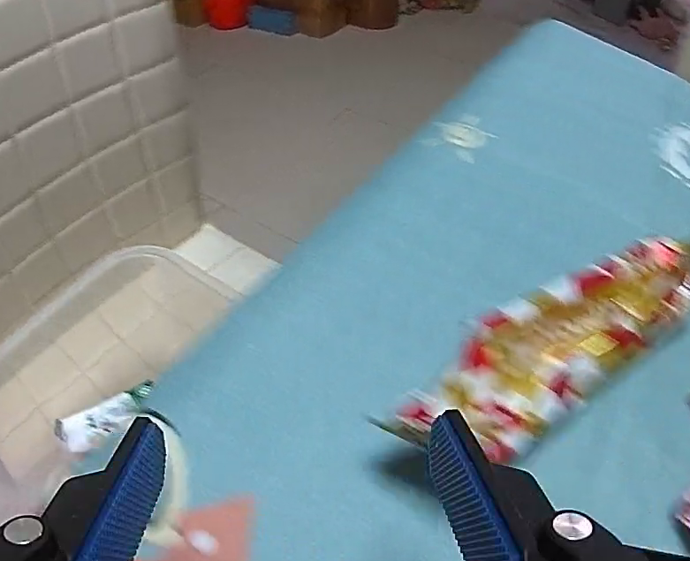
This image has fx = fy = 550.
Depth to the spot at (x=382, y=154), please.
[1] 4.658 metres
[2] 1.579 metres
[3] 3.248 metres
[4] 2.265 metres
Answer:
[2]
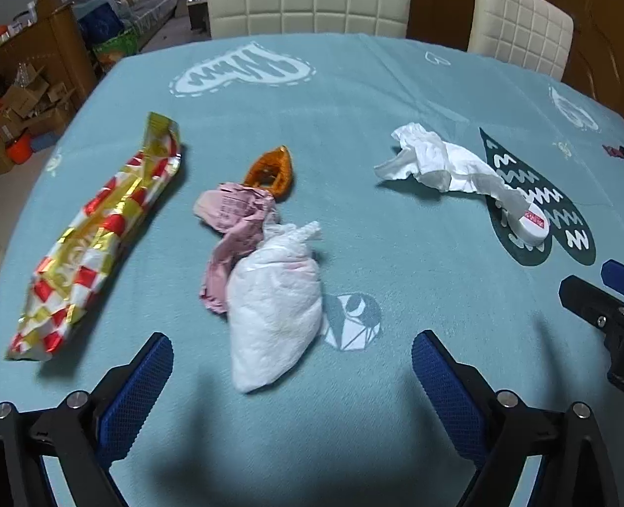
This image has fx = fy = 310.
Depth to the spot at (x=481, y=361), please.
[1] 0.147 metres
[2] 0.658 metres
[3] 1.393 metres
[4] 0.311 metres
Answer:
[1]
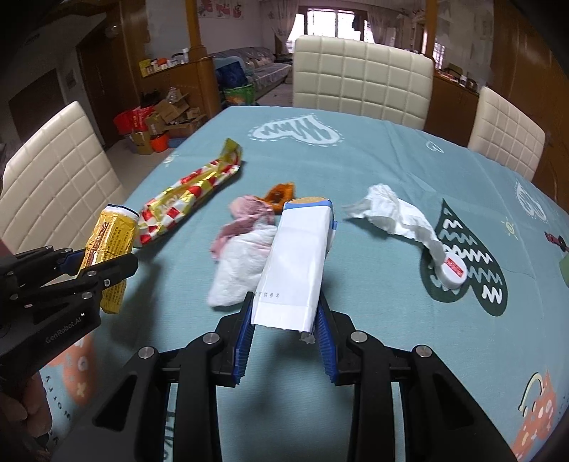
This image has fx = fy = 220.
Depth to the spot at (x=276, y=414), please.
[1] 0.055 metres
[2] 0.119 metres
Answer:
[2]
